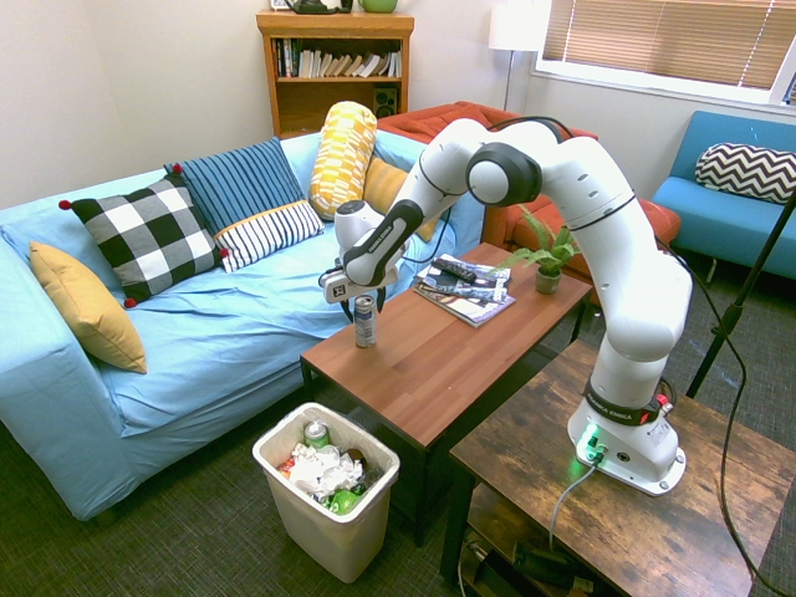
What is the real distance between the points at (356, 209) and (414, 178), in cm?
21.0
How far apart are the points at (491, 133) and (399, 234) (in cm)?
25.1
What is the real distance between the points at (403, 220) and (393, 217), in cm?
2.1
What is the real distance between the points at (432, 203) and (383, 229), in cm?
11.1
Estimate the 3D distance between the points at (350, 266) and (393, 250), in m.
0.115
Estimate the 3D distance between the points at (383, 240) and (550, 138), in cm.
36.0
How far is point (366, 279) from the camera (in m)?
1.052
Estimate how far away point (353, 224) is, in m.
1.103
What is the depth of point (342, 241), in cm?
113.7
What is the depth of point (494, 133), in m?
0.850
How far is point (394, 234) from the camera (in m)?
0.970
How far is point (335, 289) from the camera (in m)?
1.224
